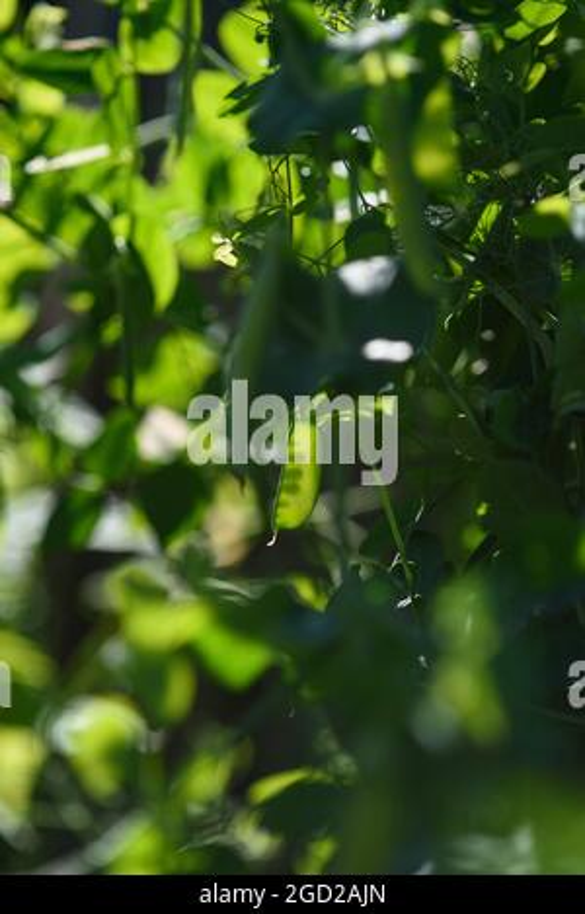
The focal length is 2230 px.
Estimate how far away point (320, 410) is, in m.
1.008
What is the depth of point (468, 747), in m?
0.687
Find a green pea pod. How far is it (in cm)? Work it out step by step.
Location: (404, 182)
Edge pixels: (389, 80), (426, 293)
Size in pixels = √((426 - 389)² + (293 - 80)²) = 216 px
True size ≈ 7.5 cm
Depth = focal length · true size / size in pixels = 2230 · 7.5 / 216 = 77.4 cm
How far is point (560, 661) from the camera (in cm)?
98.3
